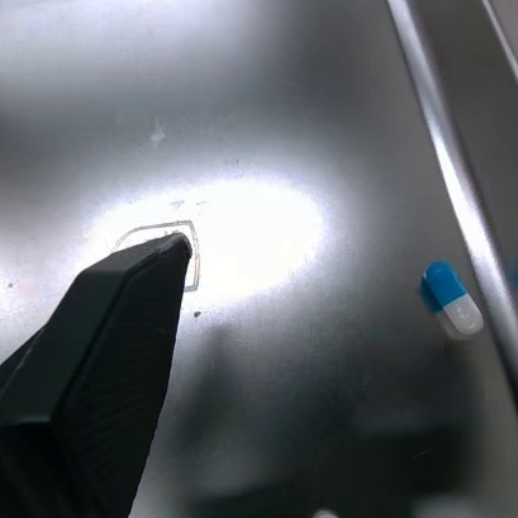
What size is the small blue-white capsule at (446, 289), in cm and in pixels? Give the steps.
Real size ≈ 2.0 cm
Endpoints: (433, 263), (469, 334)
Apparent size = √((469 − 433)² + (334 − 263)²) = 80 px
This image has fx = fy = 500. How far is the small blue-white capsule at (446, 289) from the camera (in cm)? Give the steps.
Depth = focal length × real size ÷ apparent size = 500 × 2.0 ÷ 80 = 12.5 cm
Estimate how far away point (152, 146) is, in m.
0.139
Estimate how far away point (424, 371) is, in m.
0.118
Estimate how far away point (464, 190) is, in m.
0.137
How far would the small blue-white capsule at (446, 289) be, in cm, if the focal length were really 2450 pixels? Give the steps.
Depth = focal length × real size ÷ apparent size = 2450 × 2.0 ÷ 80 = 61.2 cm
